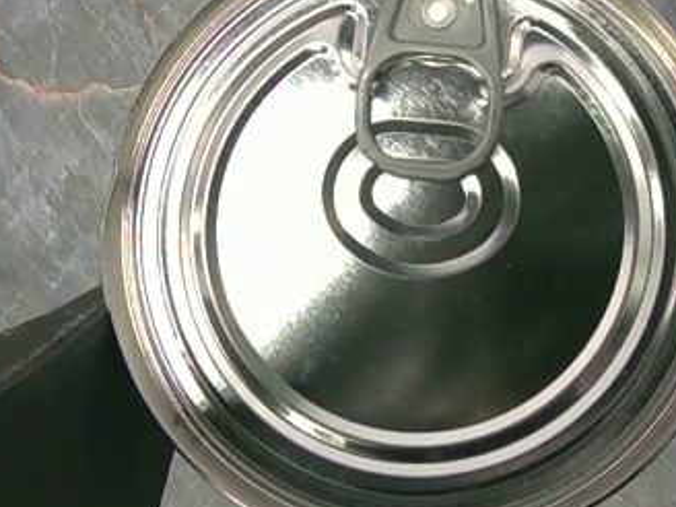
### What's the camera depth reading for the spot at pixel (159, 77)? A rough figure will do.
The spot at pixel (159, 77) sits about 4 inches away.

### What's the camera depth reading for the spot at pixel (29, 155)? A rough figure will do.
The spot at pixel (29, 155) sits about 10 inches away.

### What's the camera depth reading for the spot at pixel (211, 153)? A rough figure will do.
The spot at pixel (211, 153) sits about 4 inches away.

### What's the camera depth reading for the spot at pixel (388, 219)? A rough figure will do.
The spot at pixel (388, 219) sits about 4 inches away.

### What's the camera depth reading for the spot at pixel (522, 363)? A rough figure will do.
The spot at pixel (522, 363) sits about 4 inches away.

